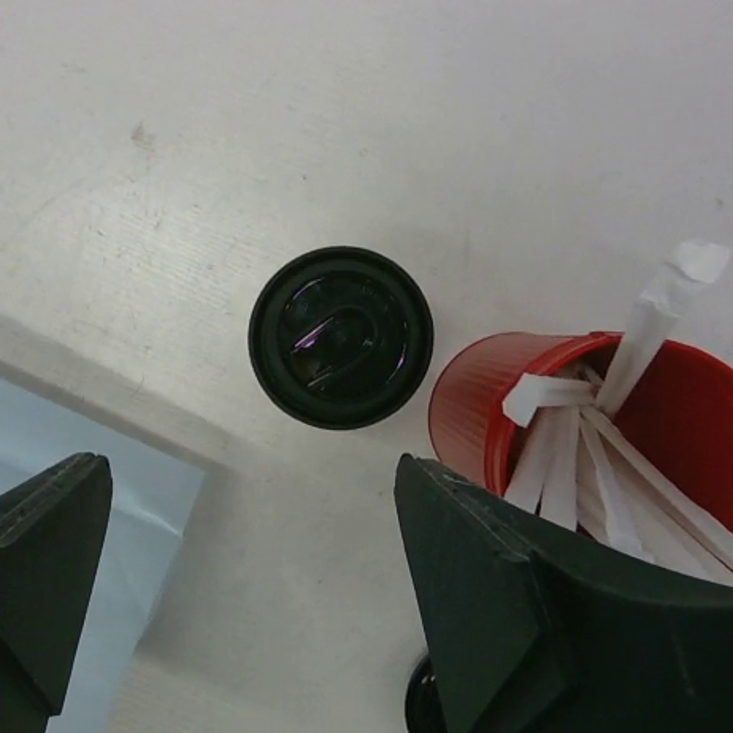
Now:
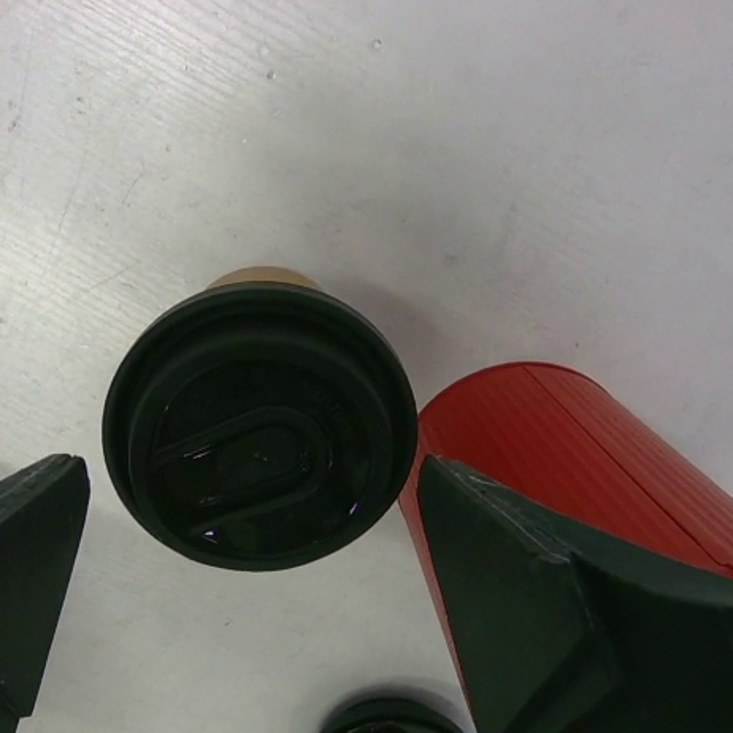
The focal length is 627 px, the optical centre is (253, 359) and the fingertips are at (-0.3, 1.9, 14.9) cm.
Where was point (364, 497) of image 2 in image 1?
[397, 370]
